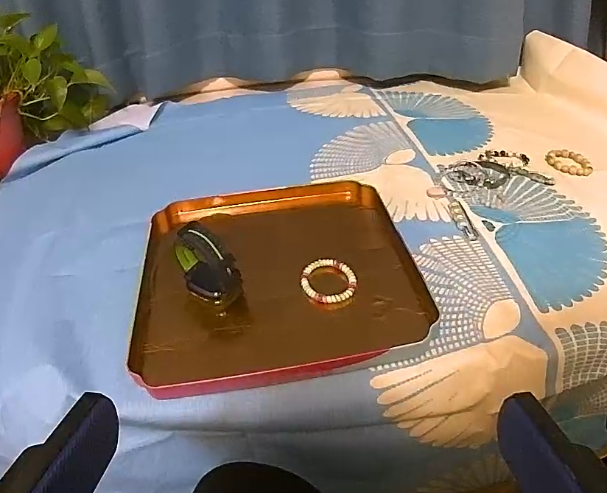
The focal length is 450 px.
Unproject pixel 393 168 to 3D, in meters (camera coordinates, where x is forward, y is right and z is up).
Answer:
(0.554, 0.111, 0.098)

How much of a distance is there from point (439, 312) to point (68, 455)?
0.326 m

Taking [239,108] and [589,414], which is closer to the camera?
[589,414]

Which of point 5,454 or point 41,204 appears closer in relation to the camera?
point 5,454

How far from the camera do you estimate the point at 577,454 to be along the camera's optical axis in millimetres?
71

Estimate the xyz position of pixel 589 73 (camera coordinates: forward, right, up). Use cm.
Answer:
(66.8, 52.1, 32.3)

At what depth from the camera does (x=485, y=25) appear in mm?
690

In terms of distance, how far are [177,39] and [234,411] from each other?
26.77 inches

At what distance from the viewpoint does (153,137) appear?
0.692m

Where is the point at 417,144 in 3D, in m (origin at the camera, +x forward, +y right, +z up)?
(0.609, 0.158, 0.143)

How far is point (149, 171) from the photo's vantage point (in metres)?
0.600

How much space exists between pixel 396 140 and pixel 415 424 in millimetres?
410

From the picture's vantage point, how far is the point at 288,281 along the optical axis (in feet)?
1.334

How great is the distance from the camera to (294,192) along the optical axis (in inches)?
19.91

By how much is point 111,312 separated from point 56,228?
0.191 meters

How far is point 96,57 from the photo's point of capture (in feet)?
2.302

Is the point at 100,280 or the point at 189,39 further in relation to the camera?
the point at 189,39

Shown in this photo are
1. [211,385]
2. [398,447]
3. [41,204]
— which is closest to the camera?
[211,385]

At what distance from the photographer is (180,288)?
16.16 inches

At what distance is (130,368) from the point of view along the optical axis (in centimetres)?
31.9

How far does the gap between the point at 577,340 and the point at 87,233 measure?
1.691 feet

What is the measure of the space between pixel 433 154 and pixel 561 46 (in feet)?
1.431

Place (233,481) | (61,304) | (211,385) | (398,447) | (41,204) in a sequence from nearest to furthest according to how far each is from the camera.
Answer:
(233,481)
(211,385)
(398,447)
(61,304)
(41,204)
